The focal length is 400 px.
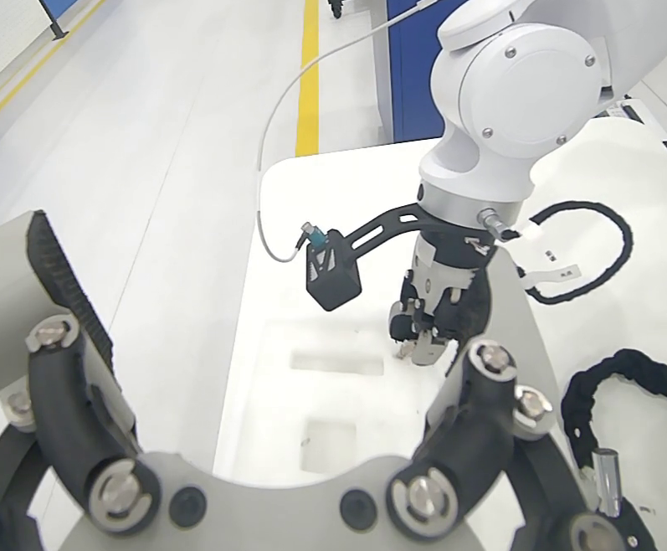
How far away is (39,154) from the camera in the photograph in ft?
6.671

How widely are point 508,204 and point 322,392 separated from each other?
257 millimetres

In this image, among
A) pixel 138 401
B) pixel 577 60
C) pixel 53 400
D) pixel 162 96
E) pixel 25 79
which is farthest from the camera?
pixel 25 79

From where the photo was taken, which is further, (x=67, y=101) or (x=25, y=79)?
(x=25, y=79)

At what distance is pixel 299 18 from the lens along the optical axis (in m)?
2.466

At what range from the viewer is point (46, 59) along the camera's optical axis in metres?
2.974

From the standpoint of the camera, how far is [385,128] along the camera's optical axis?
5.147 feet

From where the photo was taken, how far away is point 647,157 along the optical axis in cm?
58.4

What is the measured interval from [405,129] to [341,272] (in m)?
1.105

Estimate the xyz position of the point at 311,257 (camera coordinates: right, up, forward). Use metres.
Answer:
(-0.018, 0.015, 0.326)

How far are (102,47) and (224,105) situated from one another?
6.124ft

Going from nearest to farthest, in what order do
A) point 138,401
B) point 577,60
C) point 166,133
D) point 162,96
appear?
1. point 577,60
2. point 138,401
3. point 166,133
4. point 162,96

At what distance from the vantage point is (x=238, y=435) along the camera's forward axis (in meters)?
0.408

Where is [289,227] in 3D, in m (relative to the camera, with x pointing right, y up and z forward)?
(-0.066, 0.073, 0.605)

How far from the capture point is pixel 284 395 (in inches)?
16.84

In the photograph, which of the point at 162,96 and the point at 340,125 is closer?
the point at 340,125

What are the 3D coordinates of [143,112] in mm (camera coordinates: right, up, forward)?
(-1093, 936, 2102)

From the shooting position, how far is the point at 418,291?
0.369 m

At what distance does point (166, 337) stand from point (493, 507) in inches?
42.86

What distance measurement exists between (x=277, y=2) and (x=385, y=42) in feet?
7.007

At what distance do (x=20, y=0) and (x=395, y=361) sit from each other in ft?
14.432

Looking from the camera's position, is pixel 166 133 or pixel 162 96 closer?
pixel 166 133

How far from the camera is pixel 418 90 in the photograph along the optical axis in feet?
3.830
